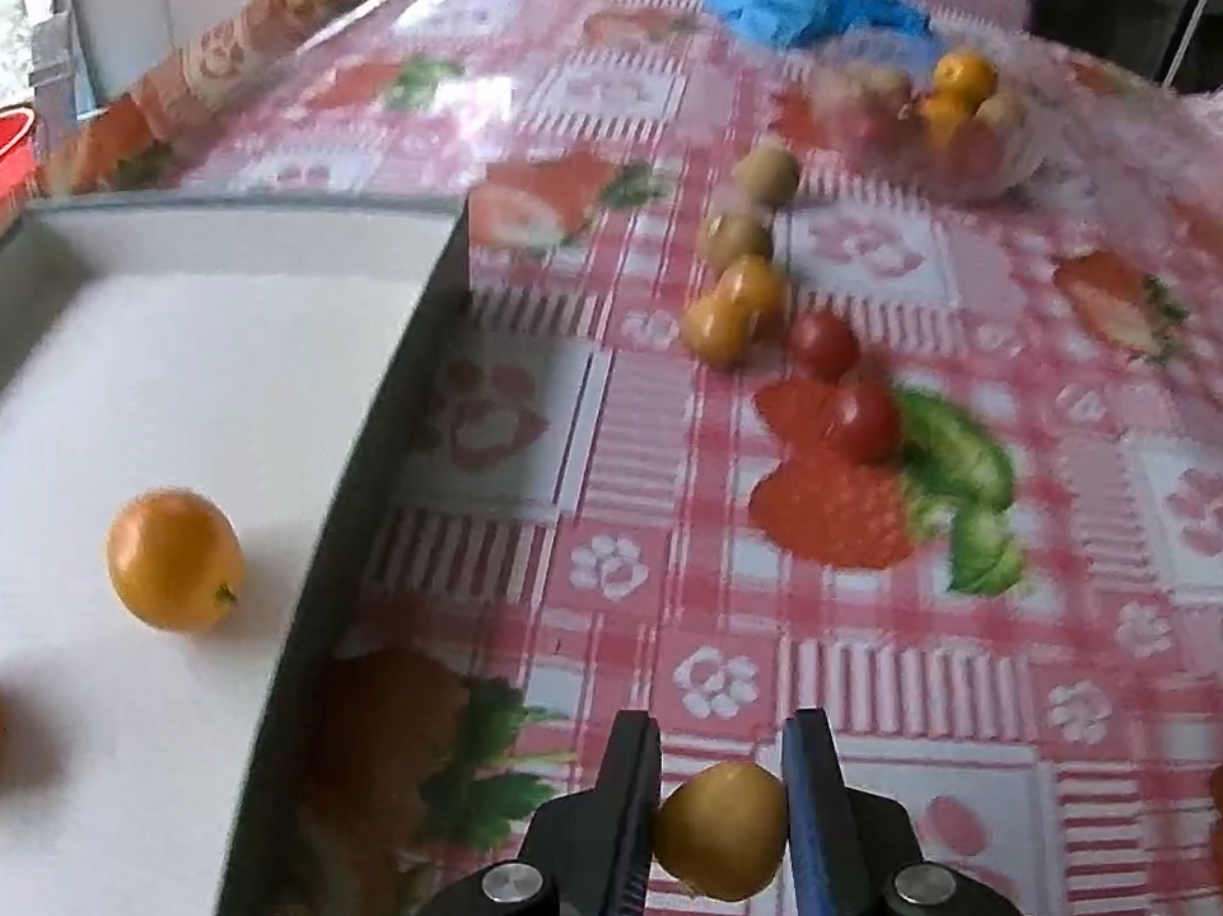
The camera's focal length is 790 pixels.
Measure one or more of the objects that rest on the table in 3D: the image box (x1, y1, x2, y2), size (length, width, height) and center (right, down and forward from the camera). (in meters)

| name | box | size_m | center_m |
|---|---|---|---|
| red cherry tomato | [825, 380, 901, 464] | [0.019, 0.019, 0.018] | [0.072, -0.008, 0.220] |

